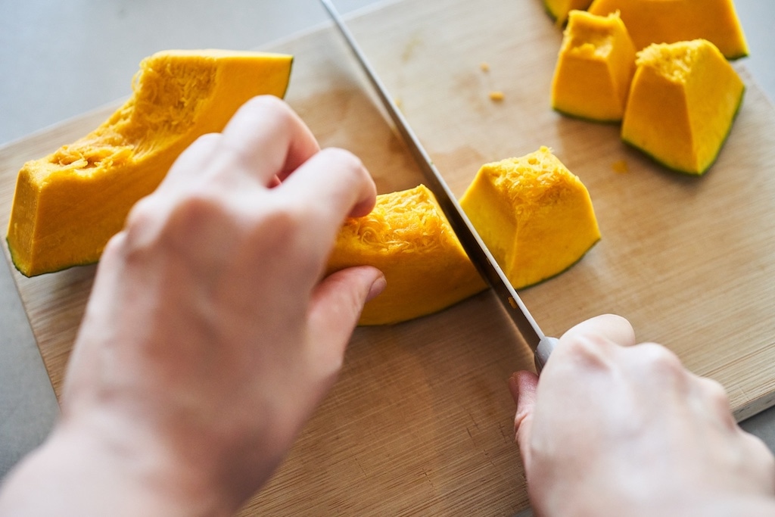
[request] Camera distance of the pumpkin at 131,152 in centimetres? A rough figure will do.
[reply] 37 cm.
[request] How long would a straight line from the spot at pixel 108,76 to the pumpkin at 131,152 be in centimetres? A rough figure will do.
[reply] 13 cm.
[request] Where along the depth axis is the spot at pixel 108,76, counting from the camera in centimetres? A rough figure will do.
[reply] 48 cm.
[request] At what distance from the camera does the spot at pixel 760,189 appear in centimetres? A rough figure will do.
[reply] 39 cm.
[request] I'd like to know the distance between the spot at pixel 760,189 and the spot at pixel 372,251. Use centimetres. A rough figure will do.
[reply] 19 cm.
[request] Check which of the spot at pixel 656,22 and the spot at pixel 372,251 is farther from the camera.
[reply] The spot at pixel 656,22.
